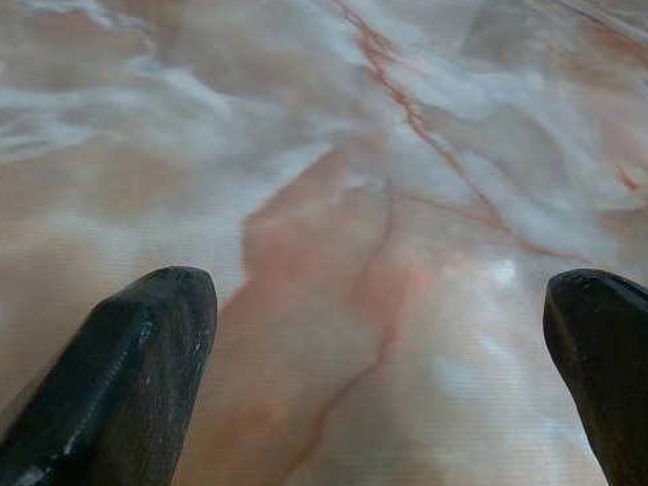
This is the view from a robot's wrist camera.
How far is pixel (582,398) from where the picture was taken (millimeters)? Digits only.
87
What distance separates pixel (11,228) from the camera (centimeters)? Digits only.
13.6
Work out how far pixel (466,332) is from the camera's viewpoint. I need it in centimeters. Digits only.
15.3
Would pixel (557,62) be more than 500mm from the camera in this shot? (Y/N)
N
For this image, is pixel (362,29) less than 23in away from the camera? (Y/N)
Y
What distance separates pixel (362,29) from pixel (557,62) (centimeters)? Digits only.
13.8
